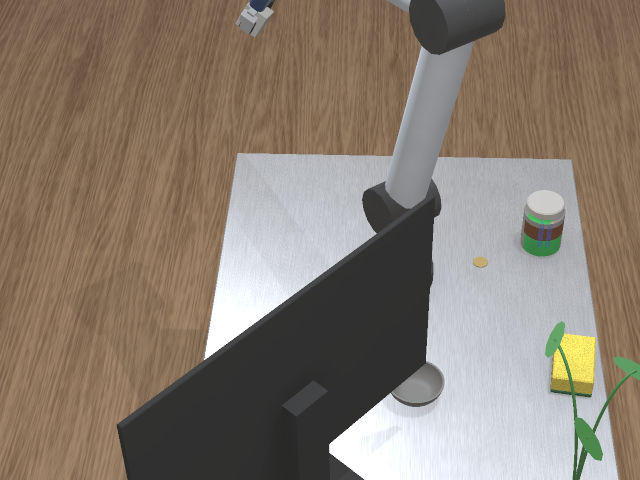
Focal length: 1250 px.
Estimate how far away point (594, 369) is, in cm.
187.4
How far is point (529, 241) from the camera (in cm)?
208.7
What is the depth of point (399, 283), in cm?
159.4
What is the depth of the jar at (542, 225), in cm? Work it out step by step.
Real size ≈ 10.9 cm
Edge pixels: (538, 255), (547, 190)
Size in the image = √((547 - 538)² + (255 - 190)²) = 66 px
Distance from the camera = focal length × real size / size in the image = 1250 × 10.9 / 66 = 206.4 cm
